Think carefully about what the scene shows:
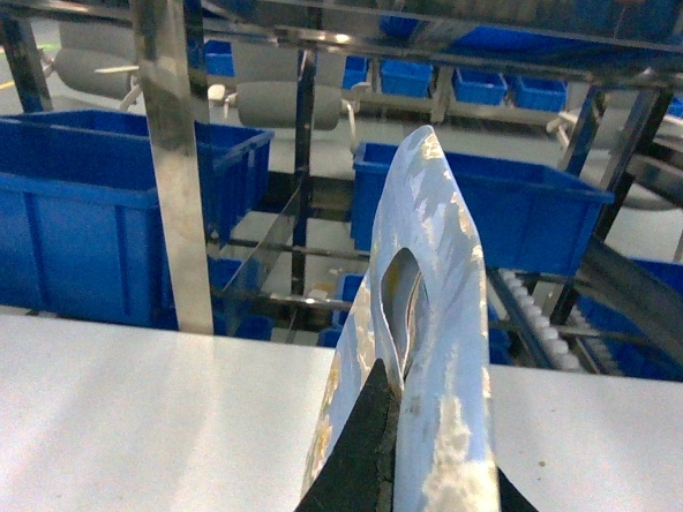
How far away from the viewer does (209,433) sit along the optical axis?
1.279ft

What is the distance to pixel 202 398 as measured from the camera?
0.419m

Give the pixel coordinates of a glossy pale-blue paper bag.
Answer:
(438, 361)

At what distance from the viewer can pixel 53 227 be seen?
52.5 centimetres

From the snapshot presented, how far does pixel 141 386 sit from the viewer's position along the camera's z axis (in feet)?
1.393

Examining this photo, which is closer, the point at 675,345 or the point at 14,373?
the point at 14,373

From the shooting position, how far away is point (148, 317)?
1.841ft

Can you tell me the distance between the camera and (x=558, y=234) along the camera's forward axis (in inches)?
33.80

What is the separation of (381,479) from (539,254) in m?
0.895

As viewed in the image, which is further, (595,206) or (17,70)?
(17,70)

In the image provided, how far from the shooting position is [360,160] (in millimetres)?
850

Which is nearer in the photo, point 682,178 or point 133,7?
point 133,7

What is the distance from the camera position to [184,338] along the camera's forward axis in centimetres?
47.3

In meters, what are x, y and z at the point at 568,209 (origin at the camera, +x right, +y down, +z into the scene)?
(0.419, -0.086, 0.838)

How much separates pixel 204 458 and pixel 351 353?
0.293 meters

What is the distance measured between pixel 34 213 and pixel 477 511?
0.589 metres

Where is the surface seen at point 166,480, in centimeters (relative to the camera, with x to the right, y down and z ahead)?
(-13.4, 17.3, 35.3)

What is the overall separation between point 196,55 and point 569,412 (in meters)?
0.456
